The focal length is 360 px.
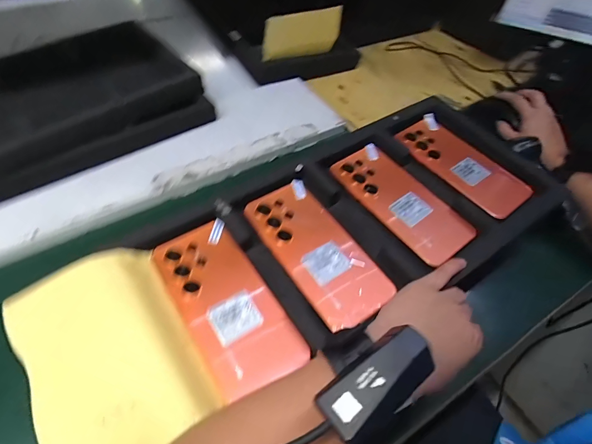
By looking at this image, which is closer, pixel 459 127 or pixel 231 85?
pixel 459 127

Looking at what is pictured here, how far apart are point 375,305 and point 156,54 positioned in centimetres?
54.6

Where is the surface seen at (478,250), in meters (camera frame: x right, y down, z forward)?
(0.187, 0.029, 0.367)

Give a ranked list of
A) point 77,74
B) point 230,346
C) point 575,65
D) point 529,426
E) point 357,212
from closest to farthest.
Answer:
1. point 230,346
2. point 357,212
3. point 77,74
4. point 575,65
5. point 529,426

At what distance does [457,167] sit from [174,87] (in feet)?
1.357

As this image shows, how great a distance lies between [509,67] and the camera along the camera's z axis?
0.697 metres

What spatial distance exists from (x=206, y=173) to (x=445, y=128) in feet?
1.102

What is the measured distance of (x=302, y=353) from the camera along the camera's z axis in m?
0.305

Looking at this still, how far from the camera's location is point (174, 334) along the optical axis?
1.008 feet

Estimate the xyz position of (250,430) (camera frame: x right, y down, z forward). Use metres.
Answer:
(-0.029, 0.132, 0.227)

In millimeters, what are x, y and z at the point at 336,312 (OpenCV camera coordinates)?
(37, 83, 329)

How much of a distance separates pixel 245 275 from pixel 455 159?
304 millimetres

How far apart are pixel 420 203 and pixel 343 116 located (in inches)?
10.77

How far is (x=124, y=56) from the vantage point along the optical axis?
1.962 feet

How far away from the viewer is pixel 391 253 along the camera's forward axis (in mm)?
373

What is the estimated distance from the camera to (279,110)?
0.656m

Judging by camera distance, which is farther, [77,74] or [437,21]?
[437,21]

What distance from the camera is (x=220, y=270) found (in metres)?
0.348

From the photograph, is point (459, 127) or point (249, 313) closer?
point (249, 313)

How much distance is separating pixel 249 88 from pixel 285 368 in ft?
1.644

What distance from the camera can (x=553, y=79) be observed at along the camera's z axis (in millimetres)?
693

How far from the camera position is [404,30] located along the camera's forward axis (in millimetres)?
806

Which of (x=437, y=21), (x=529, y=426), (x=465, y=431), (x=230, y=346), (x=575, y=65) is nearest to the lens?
(x=230, y=346)
